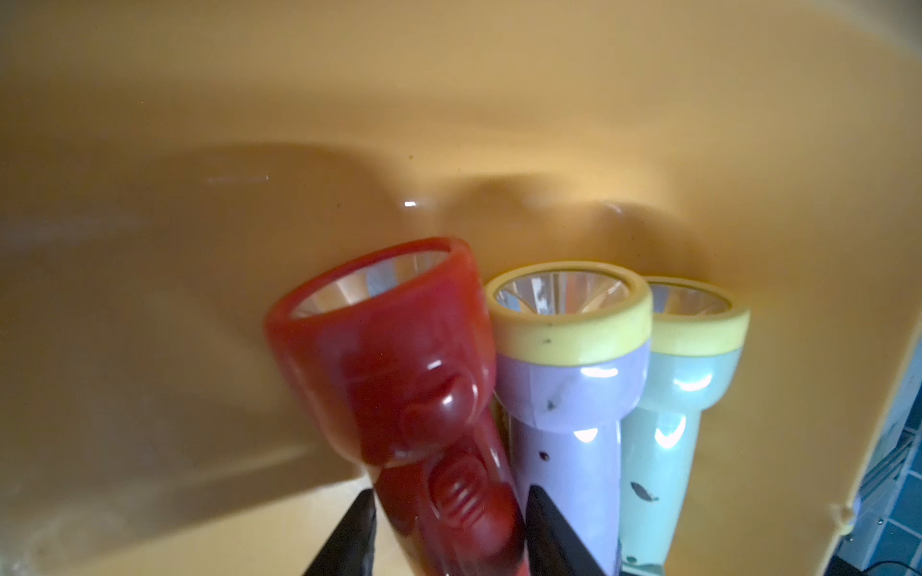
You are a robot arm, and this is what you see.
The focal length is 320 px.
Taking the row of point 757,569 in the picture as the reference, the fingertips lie above it.
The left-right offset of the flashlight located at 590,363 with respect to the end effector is 33 mm to the right.
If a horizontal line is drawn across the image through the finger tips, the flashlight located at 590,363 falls above it.
